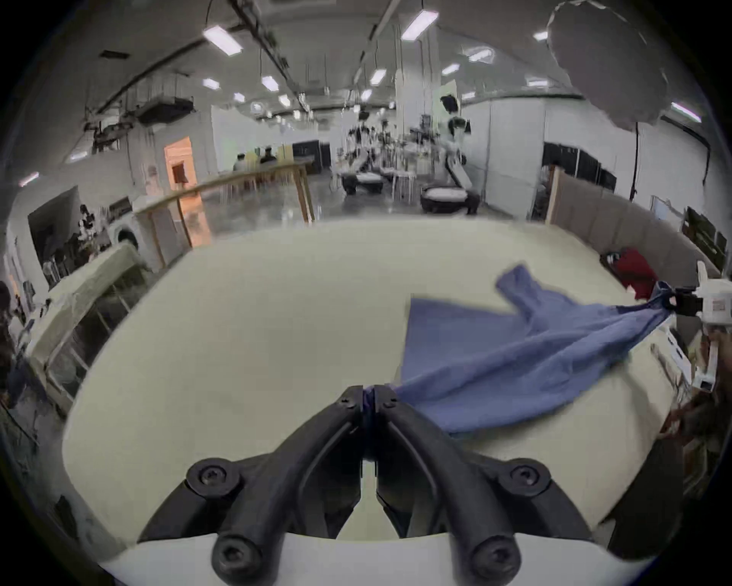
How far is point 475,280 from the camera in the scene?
1.636ft

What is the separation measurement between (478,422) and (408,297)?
28.8cm

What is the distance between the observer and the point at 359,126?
280.3 centimetres

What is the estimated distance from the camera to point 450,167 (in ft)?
7.015

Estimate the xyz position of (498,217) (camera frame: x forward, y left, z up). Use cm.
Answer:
(253.5, -183.1, 106.4)

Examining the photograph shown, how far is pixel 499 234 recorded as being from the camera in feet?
2.560

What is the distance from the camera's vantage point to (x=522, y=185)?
2123 mm

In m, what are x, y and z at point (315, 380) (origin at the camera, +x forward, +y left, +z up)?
(0.296, 0.074, -0.126)

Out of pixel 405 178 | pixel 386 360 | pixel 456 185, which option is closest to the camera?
pixel 386 360

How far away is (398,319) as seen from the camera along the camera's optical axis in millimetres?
396

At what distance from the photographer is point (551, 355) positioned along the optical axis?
27.8 centimetres

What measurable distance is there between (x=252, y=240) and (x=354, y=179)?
2.987 m

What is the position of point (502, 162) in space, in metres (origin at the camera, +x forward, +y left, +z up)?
(2.326, -1.944, 1.881)

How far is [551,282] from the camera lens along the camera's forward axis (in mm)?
488

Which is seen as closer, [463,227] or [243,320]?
[243,320]

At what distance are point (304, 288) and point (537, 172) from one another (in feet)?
9.795

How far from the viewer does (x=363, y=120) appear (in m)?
2.819

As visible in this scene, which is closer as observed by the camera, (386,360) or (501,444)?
(501,444)

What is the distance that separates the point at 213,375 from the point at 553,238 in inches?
53.60

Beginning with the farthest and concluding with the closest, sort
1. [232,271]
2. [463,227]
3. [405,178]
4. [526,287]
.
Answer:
[405,178]
[463,227]
[232,271]
[526,287]

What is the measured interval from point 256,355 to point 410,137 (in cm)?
279.5

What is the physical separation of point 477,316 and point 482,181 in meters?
3.514

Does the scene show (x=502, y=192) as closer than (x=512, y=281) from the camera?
No
